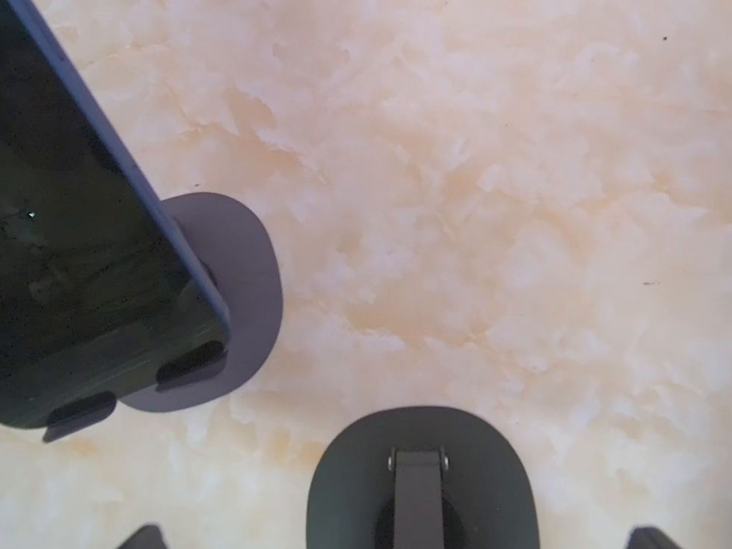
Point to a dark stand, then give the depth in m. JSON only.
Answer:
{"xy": [420, 544], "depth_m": 0.149}

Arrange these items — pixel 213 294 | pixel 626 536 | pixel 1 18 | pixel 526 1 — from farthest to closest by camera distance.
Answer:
pixel 526 1
pixel 626 536
pixel 213 294
pixel 1 18

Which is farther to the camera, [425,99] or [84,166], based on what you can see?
[425,99]

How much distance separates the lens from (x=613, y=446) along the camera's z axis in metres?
0.177

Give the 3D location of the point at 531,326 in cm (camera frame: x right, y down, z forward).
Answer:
(6.4, 1.9, 19.0)

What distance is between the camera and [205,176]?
22.2 cm

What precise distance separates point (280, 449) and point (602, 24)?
0.215 metres

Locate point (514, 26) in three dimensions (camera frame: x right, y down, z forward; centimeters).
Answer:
(6.7, -10.4, 22.0)

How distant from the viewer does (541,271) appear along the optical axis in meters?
0.194

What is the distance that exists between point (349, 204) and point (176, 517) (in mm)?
130

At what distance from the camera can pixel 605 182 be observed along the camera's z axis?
0.199 meters

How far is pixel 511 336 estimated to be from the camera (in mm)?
190

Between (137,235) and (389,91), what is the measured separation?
0.136 m

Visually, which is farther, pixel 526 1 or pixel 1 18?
pixel 526 1

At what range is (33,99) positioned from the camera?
99 mm

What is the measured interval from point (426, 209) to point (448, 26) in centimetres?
8.2

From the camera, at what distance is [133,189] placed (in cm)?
11.4

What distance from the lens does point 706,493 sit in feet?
0.557
